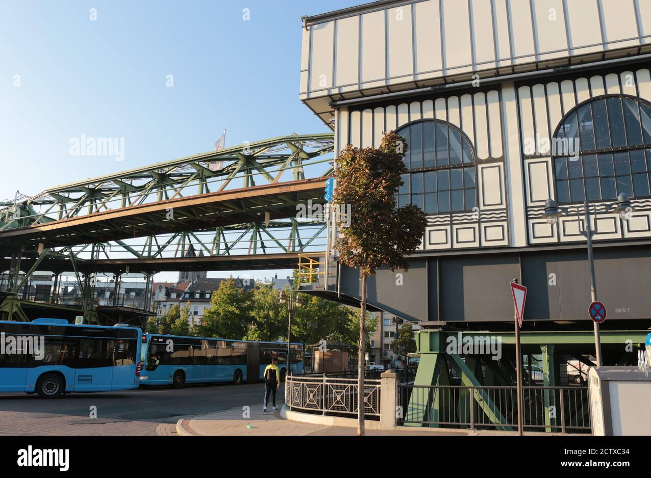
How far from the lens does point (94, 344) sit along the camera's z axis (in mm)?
20910

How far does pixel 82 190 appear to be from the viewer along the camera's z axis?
114 feet

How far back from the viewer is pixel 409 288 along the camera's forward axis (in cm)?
1484

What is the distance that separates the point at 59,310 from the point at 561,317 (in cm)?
3897

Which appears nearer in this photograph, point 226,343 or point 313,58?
point 313,58

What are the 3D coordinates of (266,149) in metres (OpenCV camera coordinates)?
(-3.56, -5.44, 29.52)

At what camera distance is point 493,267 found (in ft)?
46.4

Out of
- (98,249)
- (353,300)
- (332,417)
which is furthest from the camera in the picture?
(98,249)

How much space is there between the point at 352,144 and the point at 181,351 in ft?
64.7

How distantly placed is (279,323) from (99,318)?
16.2m

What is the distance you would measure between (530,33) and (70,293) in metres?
44.6

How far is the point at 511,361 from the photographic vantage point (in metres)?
19.6

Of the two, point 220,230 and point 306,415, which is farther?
point 220,230

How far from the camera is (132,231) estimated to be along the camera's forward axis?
32819 millimetres

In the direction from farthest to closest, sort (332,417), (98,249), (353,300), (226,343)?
(98,249), (226,343), (353,300), (332,417)

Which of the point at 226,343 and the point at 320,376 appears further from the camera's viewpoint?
the point at 226,343

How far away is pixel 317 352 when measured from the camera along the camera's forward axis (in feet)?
112

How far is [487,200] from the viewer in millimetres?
14540

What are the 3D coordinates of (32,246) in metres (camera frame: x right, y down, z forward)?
(-22.44, 0.61, 37.35)

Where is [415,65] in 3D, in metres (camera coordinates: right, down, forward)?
(2.91, -5.64, 15.88)

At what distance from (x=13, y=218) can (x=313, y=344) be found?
27067 mm

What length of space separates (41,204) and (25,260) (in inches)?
325

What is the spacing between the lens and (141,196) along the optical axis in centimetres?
3138
